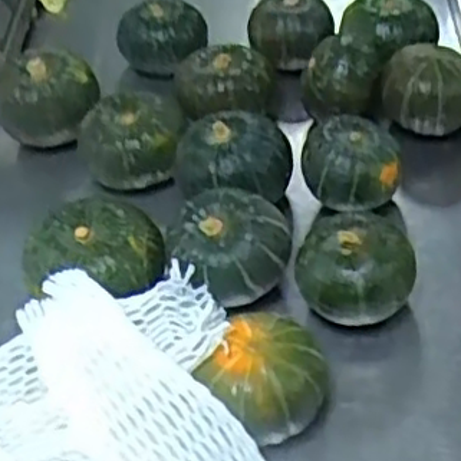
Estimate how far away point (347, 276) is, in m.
0.634
